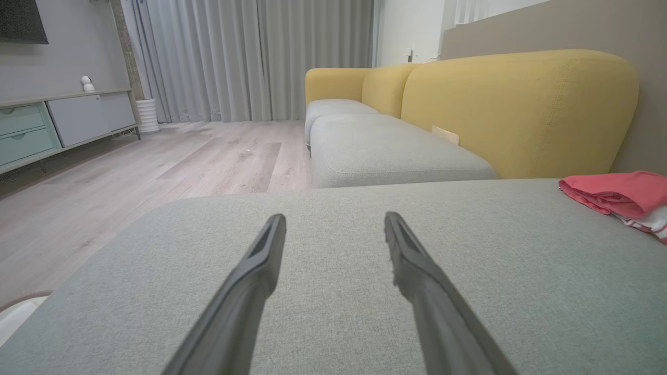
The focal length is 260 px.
From where the picture was taken, the surface at (410, 278) is about 7.7 centimeters away.
Of the surface at (275, 254) and the surface at (328, 82), the one in front from the camera's view is the surface at (275, 254).
From the viewpoint of this photo, the surface at (159, 91) is 343.5 centimeters away.
From where the picture was taken, the surface at (93, 117) is about 196.0 centimeters away.
The surface at (481, 138) is at a depth of 91.5 centimeters.
From the viewpoint of this photo, the surface at (223, 238) is 35.8 centimeters away.
